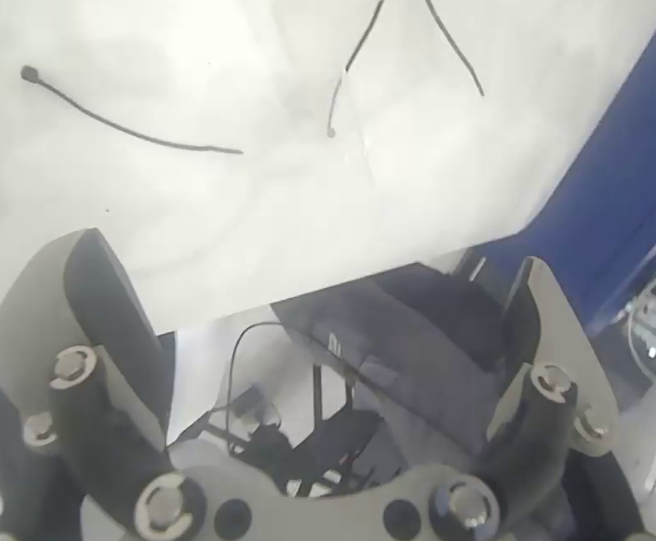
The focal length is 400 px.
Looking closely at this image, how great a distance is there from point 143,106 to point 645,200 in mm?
661

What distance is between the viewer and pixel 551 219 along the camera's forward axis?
2.098ft

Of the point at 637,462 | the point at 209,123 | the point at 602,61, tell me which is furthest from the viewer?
the point at 637,462

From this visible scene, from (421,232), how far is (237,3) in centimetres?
27.2

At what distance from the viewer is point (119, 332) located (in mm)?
90

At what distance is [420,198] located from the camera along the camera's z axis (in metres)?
0.34

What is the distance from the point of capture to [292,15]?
0.17 metres

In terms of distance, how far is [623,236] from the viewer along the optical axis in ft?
1.90

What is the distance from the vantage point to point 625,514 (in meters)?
0.07

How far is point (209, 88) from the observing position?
17.1 cm

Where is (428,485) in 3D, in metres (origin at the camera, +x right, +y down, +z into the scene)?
(0.016, 0.034, 0.066)

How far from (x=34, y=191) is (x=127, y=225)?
42 millimetres

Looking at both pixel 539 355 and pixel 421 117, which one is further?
pixel 421 117

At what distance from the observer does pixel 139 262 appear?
20.7 centimetres

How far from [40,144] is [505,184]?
1.398 feet

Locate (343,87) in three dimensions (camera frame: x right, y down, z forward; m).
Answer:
(0.008, -0.103, 0.217)

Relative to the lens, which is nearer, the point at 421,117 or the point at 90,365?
the point at 90,365

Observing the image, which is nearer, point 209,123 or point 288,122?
point 209,123

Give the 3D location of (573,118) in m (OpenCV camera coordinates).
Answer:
(0.284, -0.175, 0.444)

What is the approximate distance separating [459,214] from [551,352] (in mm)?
341

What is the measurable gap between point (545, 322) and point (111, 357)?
0.327 feet

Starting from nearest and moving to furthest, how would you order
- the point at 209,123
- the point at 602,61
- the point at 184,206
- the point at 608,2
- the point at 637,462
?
the point at 209,123
the point at 184,206
the point at 608,2
the point at 602,61
the point at 637,462

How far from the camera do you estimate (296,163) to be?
0.23 m
